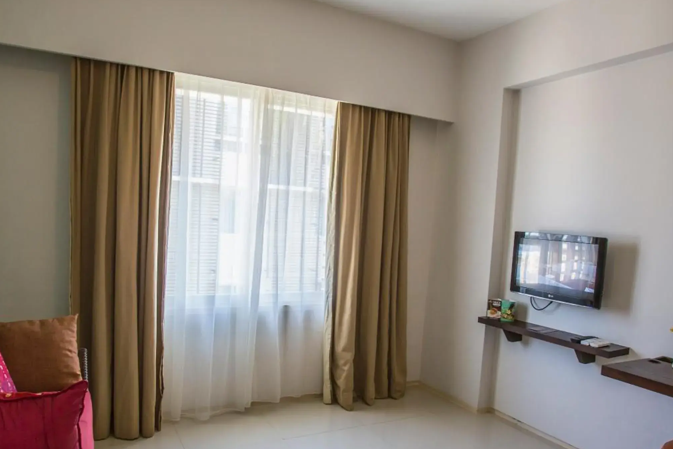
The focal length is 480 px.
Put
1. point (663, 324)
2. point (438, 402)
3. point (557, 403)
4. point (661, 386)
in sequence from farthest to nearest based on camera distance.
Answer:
point (438, 402), point (557, 403), point (663, 324), point (661, 386)

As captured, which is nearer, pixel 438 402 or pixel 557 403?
pixel 557 403

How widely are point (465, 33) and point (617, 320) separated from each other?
7.63ft

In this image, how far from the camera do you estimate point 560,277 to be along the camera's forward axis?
3.01m

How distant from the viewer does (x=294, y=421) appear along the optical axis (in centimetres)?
323

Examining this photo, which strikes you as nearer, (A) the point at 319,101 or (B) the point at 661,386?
(B) the point at 661,386

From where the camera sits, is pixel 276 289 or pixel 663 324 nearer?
pixel 663 324

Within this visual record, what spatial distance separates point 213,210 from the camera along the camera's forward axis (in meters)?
3.19

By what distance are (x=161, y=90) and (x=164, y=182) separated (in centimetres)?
54

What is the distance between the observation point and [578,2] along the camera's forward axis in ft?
10.1

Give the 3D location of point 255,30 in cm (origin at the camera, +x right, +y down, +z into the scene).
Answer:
(-52, -122, 318)

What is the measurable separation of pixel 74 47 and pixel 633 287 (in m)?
3.39

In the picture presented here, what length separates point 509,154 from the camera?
359cm

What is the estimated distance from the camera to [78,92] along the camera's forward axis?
277 cm

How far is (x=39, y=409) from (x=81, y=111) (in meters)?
1.98

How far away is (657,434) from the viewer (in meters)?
2.57

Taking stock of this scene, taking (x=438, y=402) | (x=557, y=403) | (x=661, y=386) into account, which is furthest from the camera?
(x=438, y=402)

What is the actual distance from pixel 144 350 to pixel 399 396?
79.8 inches

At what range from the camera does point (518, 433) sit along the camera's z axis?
3245mm

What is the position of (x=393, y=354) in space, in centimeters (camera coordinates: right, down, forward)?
(45, 104, 380)

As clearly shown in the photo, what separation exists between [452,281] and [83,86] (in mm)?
2868

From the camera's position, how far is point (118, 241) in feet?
9.10

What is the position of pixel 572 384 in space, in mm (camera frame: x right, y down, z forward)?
(1501, 1020, 3028)
